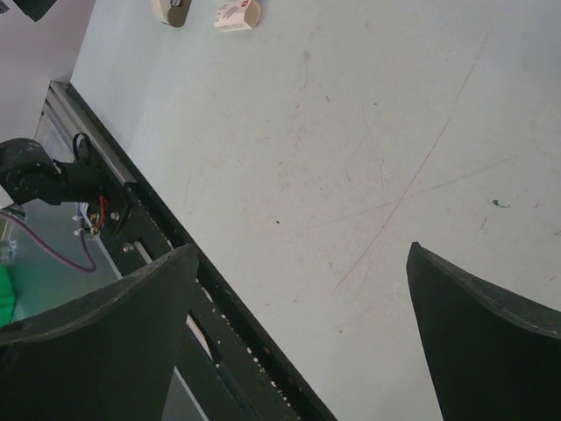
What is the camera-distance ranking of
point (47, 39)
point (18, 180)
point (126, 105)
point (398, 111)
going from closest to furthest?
1. point (398, 111)
2. point (18, 180)
3. point (126, 105)
4. point (47, 39)

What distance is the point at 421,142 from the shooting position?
12.37 inches

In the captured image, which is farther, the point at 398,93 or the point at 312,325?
the point at 312,325

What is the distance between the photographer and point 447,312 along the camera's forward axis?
105 mm

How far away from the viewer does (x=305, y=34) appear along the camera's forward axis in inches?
15.51

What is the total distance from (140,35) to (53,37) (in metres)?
0.287

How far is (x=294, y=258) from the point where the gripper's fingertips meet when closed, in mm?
251

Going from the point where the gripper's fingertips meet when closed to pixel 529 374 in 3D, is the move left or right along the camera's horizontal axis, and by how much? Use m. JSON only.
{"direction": "right", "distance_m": 0.038}

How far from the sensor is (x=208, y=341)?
47.8 cm

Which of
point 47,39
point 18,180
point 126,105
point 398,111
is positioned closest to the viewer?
point 398,111

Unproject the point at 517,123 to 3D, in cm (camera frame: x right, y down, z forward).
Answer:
(17.6, -6.5, 26.8)

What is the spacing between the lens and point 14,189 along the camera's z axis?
0.536m

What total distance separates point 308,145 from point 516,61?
0.641ft

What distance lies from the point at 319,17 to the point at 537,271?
0.308 meters

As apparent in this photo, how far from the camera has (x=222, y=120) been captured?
1.553ft

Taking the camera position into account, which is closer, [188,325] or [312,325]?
[312,325]

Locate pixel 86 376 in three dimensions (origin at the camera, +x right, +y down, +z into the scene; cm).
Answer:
(-3.8, 3.3, 7.6)

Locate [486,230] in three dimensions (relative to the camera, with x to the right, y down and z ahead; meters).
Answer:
(0.159, 0.015, 0.281)

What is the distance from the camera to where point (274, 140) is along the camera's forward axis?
1.373ft

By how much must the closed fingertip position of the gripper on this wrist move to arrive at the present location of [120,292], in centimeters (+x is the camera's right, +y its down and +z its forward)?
(-4.8, 0.4, -5.1)

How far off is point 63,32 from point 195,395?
719 mm

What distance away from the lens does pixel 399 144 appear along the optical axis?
327 millimetres

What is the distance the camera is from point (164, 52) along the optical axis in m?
0.554

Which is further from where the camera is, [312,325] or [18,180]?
[18,180]

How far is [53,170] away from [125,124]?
0.127 m

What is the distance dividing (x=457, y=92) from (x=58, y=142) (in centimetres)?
75.4

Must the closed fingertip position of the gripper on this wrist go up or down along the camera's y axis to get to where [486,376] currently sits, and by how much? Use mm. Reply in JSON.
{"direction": "down", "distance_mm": 21}
